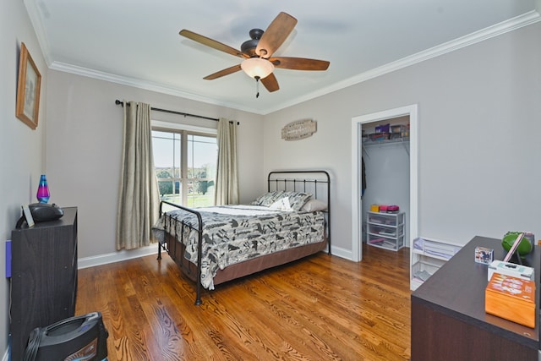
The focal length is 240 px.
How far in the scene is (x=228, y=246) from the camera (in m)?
2.55

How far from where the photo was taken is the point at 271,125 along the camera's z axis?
4918 mm

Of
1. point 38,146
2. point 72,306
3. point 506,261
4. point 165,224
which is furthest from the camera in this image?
point 165,224

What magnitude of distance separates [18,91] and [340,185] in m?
3.47

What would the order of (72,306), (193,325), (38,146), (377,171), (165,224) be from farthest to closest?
1. (377,171)
2. (165,224)
3. (38,146)
4. (193,325)
5. (72,306)

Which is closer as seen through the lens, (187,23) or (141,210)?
(187,23)

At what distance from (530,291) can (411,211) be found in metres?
2.29

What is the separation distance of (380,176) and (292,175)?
65.7 inches

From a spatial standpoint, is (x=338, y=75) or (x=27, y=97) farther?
(x=338, y=75)

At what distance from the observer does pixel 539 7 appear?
75.1 inches

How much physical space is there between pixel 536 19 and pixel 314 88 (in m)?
2.33

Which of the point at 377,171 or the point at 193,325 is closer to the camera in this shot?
the point at 193,325

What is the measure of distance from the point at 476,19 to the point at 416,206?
6.09ft

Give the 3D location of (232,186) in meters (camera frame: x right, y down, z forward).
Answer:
(-0.69, 0.11, 4.45)

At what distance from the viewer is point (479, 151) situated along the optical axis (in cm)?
239

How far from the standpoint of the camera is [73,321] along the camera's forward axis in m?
1.38

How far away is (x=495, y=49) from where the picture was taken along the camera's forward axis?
230cm

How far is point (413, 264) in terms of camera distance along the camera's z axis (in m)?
2.67

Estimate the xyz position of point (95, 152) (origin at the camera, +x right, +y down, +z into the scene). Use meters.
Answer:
(-2.35, -0.37, 3.24)

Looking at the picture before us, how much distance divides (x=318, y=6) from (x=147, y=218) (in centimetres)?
331

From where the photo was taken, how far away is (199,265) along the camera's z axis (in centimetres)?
237

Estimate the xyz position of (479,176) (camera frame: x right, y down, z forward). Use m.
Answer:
(2.06, -0.04, 2.39)

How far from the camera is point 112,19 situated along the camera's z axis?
2.17 meters
